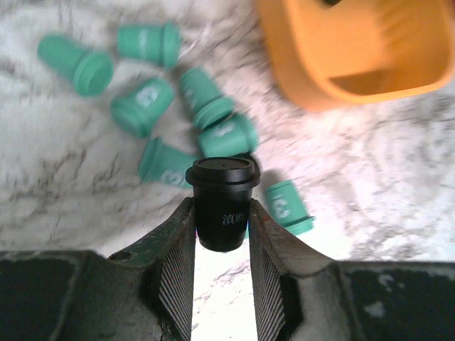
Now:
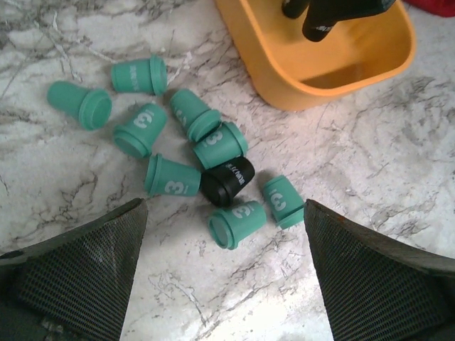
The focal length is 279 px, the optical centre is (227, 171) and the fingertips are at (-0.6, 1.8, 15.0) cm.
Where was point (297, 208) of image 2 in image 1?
[300, 219]
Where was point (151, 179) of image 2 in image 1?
[148, 164]
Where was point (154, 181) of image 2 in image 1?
[151, 167]
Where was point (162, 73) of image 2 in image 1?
[176, 45]
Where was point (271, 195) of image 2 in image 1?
[274, 199]
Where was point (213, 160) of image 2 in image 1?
[217, 152]
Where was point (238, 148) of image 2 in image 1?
[246, 144]
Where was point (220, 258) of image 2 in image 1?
[209, 258]
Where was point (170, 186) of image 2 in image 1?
[167, 175]
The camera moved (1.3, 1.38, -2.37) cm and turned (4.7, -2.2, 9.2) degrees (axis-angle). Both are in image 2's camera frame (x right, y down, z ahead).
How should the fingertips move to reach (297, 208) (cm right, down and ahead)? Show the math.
Match in image 1: (300, 219)
Lens distortion: small
With the camera's turn undone = (300, 219) rotated by (-4.7, 2.2, -9.2) degrees = (322, 230)
Shift in x = 322 − 297 = 25 px
Pixels from centre = 322 − 227 = 95 px
Depth = (focal length × move right − pixels from centre × move ahead) ÷ shift = (279 × 1.3 − 95 × (-2.37)) ÷ 25 = (362.7 − (-225.15)) ÷ 25 = 587.85 ÷ 25 = 23.5 cm
Right of the camera = (x − centre x) × depth ÷ focal length = (297 − 227) × 23.5 ÷ 279 = 5.9 cm
Down from the camera = (y − centre y) × depth ÷ focal length = (208 − 171) × 23.5 ÷ 279 = 3.1 cm
From the fingertips = (right, down, depth) − fingertips = (5.9, 3.1, 23.5) − (-0.6, 1.8, 15.0) = (6.5, 1.3, 8.5) cm
Is that point where the fingertips would close? no
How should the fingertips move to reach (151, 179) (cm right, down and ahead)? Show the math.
Match in image 1: (148, 164)
Lens distortion: small
With the camera's turn undone = (148, 164) rotated by (-4.7, 2.2, -9.2) degrees = (161, 199)
Shift in y = 199 − 179 = 20 px
Pixels from centre = 199 − 171 = 28 px
Depth = (focal length × move down − pixels from centre × move ahead) ÷ shift = (279 × 1.38 − 28 × (-2.37)) ÷ 20 = (385.02 − (-66.36)) ÷ 20 = 451.38 ÷ 20 = 22.6 cm
Right of the camera = (x − centre x) × depth ÷ focal length = (151 − 227) × 22.6 ÷ 279 = -6.2 cm
Down from the camera = (y − centre y) × depth ÷ focal length = (179 − 171) × 22.6 ÷ 279 = 0.6 cm
From the fingertips = (right, down, depth) − fingertips = (-6.2, 0.6, 22.6) − (-0.6, 1.8, 15.0) = (-5.6, -1.2, 7.6) cm
Is that point where the fingertips would close? no
